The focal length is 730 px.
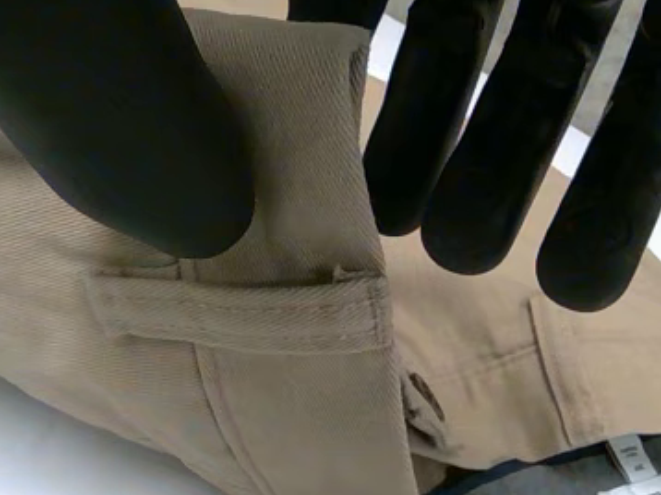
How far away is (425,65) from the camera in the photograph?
0.447 ft

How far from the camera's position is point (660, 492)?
0.886 ft

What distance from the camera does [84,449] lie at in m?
0.208

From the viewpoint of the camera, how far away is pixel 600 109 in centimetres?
65.9

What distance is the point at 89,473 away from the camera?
0.664 feet
